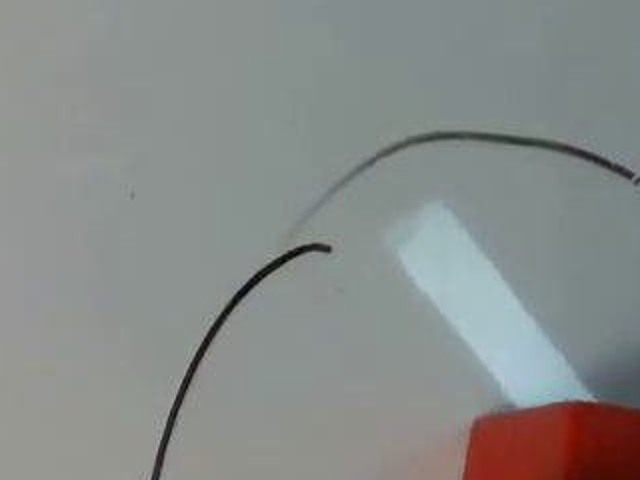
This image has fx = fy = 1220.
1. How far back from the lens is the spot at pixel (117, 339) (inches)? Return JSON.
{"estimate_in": 8.1}
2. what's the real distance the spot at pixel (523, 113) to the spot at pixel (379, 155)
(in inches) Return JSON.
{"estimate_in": 1.1}
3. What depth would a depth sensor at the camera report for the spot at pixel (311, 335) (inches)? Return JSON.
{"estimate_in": 8.2}
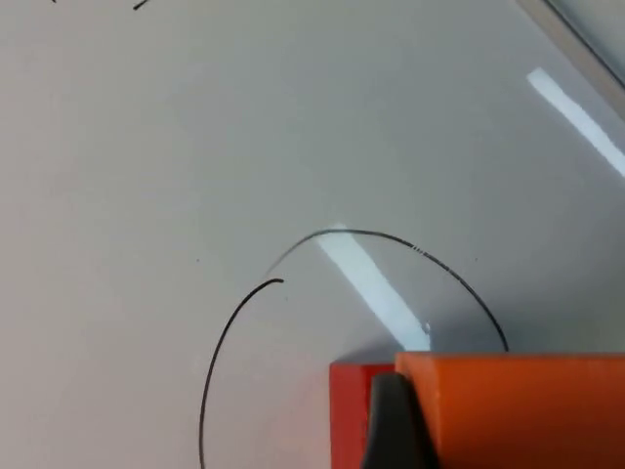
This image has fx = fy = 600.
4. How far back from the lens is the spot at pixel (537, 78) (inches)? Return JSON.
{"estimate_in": 11.1}
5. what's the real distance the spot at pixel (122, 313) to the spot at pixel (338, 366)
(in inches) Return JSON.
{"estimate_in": 3.3}
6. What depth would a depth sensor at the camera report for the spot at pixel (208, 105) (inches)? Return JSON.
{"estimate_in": 9.8}
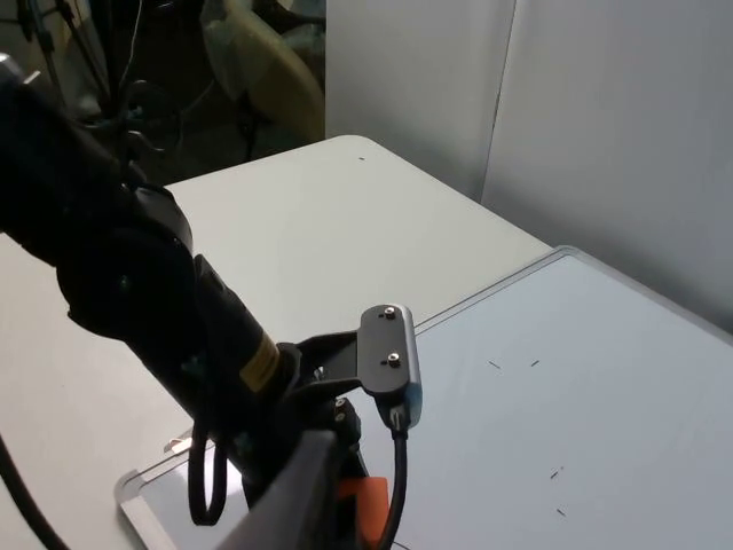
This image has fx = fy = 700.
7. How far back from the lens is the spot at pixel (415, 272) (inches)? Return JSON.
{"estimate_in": 32.5}
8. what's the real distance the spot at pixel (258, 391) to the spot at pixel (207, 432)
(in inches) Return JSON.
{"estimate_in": 1.3}
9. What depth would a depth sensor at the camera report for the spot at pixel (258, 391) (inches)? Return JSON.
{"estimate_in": 13.3}
